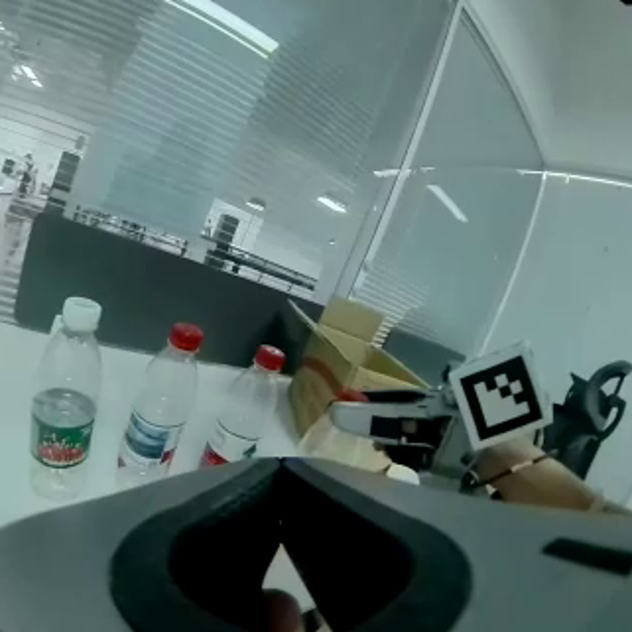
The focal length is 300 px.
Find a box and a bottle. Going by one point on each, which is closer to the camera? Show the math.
Box: at (343, 323), depth ≈ 78.8 cm
Bottle: at (168, 396), depth ≈ 28.2 cm
Comparison: 28.2 < 78.8
Closer: bottle
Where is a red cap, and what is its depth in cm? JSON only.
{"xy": [186, 337], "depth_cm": 28.2}
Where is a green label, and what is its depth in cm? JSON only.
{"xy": [56, 445], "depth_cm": 22.5}
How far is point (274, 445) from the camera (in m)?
0.54
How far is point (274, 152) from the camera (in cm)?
71.9
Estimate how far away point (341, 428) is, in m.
0.27
